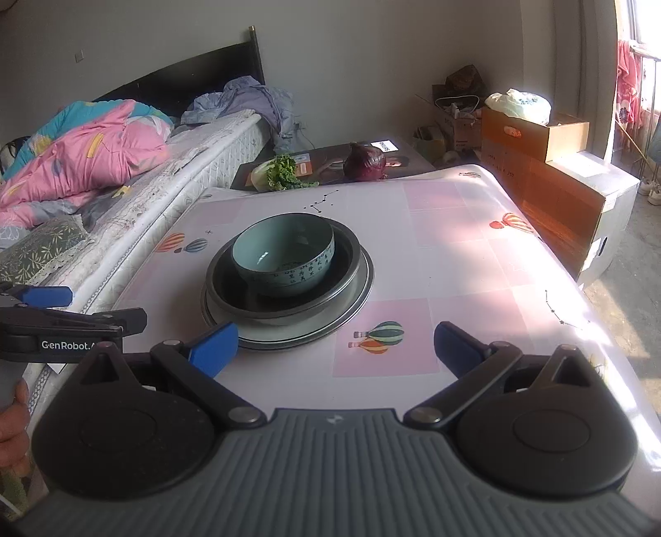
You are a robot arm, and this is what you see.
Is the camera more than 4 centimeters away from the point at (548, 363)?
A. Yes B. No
A
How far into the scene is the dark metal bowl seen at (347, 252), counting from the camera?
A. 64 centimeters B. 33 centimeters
B
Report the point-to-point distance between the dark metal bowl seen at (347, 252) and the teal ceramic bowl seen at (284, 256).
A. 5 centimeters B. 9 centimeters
B
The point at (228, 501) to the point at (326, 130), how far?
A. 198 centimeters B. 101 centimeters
A
